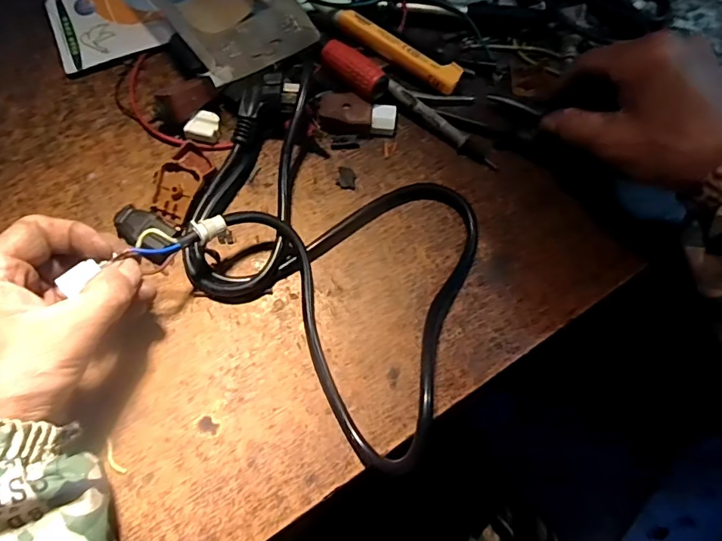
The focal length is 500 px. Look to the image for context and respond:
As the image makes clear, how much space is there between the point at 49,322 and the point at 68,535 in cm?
10.0

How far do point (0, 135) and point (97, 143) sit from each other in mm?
79

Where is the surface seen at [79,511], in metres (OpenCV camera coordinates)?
(-0.134, 0.115, 0.226)

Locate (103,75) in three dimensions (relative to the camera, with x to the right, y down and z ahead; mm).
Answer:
(-211, -160, 391)

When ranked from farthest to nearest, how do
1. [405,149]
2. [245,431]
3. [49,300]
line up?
[405,149], [245,431], [49,300]

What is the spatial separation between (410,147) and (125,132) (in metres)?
0.221

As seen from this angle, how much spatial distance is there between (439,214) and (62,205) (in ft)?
0.912

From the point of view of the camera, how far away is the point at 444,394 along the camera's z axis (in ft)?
1.060

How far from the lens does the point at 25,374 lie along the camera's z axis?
222mm

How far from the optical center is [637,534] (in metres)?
0.936

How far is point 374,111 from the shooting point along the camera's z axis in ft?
1.246

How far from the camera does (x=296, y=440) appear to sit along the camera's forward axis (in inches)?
11.97

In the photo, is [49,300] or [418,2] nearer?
[49,300]

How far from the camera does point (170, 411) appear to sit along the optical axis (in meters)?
0.303

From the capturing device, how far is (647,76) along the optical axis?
0.979 ft

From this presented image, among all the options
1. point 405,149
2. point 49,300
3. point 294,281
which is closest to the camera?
point 49,300

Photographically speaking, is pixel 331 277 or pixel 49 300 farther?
pixel 331 277

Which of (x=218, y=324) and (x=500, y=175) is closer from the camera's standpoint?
(x=218, y=324)

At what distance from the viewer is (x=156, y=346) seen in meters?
0.316

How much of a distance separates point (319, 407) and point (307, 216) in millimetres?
136

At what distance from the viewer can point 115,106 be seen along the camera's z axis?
381 millimetres

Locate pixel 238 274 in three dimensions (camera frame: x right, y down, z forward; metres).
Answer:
(-0.085, 0.003, 0.337)

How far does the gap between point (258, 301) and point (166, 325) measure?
0.205 feet
